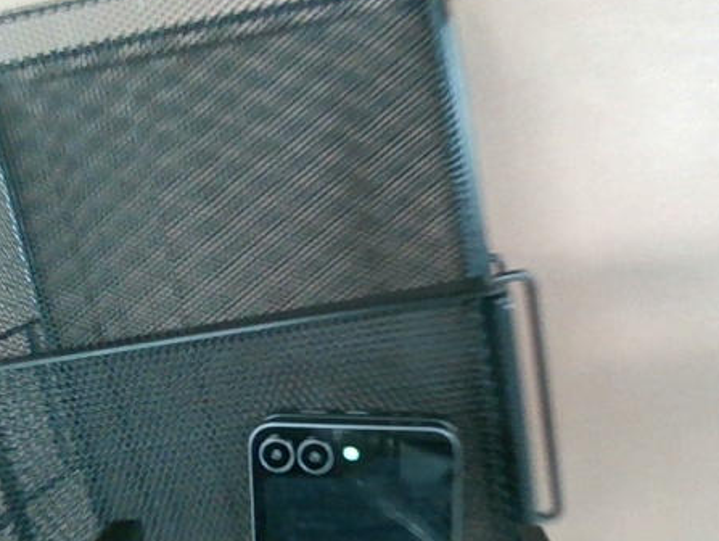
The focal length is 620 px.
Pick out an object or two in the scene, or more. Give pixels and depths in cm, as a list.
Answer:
- black flip phone [356,528]: 21.0 cm

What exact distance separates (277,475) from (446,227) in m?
0.173

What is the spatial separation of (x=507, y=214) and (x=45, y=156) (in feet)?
0.828

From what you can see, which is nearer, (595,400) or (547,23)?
(547,23)

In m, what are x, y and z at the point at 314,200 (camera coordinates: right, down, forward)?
(-0.024, -0.037, 0.339)

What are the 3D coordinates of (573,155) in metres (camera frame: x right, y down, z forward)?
(0.112, -0.060, 0.326)

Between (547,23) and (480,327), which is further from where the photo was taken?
(547,23)

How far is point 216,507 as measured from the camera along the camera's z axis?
0.236m

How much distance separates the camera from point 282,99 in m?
0.333

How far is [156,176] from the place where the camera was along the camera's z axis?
34.4 centimetres

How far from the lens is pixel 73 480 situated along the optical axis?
284mm

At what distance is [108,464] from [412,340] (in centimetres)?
12.9

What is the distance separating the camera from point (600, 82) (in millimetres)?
321

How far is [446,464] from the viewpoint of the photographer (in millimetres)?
206

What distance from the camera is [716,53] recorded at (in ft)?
1.031

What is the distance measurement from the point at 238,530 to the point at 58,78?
0.254 metres

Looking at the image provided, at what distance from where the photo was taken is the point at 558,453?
1.140ft

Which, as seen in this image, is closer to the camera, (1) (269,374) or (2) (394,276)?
(1) (269,374)
